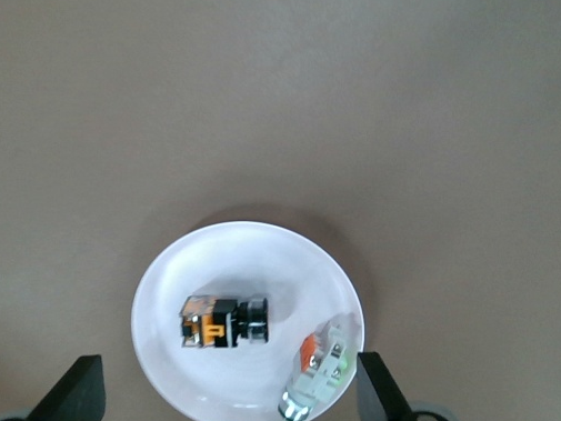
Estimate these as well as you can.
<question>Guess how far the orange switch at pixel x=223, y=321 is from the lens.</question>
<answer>Around 32.4 centimeters.</answer>
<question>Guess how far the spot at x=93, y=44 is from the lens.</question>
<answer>Around 31.3 centimeters.</answer>
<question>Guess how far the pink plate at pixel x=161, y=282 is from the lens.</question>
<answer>Around 34.9 centimeters.</answer>
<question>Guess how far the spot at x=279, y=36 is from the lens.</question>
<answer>Around 30.8 centimeters.</answer>
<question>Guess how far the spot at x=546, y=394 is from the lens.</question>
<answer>Around 36.7 centimeters.</answer>
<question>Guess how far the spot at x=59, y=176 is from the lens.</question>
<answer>Around 33.8 centimeters.</answer>
